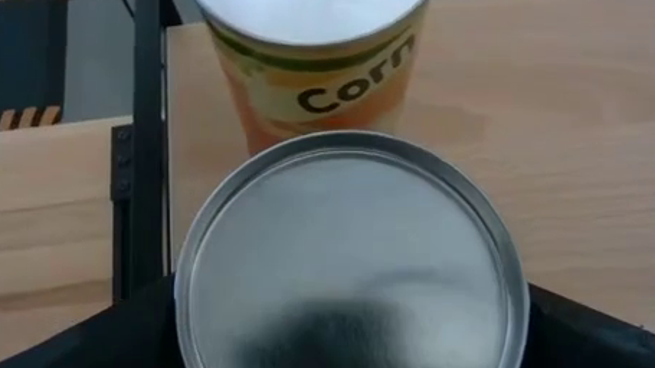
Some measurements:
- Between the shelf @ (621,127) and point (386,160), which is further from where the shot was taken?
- The shelf @ (621,127) is the farther one.
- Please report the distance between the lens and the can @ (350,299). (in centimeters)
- Close to 8.7 cm.
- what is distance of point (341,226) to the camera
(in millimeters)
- The depth is 93 mm.
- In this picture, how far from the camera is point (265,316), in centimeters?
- That's 8.6 cm.
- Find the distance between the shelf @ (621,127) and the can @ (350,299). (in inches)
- 6.8 in
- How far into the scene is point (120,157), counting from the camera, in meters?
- It's about 0.355 m away.
